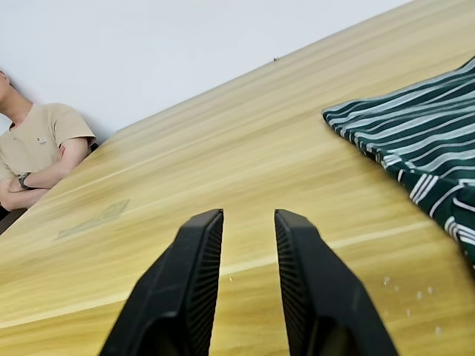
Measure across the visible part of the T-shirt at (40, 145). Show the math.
True span ~ 17.8 cm
Opposite edges: (26, 119), (50, 164)
Apparent span = sqrt((50 - 26)**2 + (164 - 119)**2) = 51 px
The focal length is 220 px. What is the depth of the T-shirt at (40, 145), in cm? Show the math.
Depth = focal length * true span / apparent span = 220 * 17.8 / 51 = 76.8 cm
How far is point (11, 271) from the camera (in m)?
0.325
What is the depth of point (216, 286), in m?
0.080
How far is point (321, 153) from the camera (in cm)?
26.4
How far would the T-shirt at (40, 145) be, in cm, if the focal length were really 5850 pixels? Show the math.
Depth = focal length * true span / apparent span = 5850 * 17.8 / 51 = 2041.8 cm
